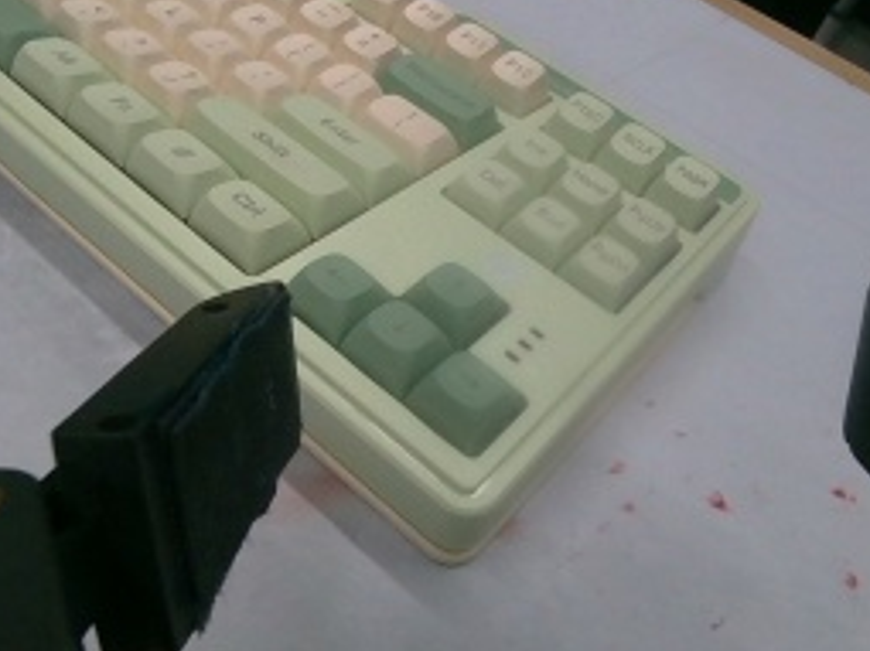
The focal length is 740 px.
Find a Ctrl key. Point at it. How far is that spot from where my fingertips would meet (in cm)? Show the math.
Where the fingertips would meet: at (572, 346), depth ≈ 11.2 cm
Ctrl key: at (240, 219), depth ≈ 16.7 cm
Ahead = object depth - fingertip depth = 16.7 - 11.2 = 5.5 cm
Right of the fingertips ≈ -7.0 cm
Down from the fingertips ≈ -2.5 cm
Distance = √(ahead² + right² + down²) = √(5.5² + (-7.0)² + (-2.5)²) = 9.2 cm
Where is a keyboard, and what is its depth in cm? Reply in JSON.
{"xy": [261, 117], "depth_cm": 19.3}
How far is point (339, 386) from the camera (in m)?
0.152
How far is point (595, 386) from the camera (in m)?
0.171
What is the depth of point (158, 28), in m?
0.211
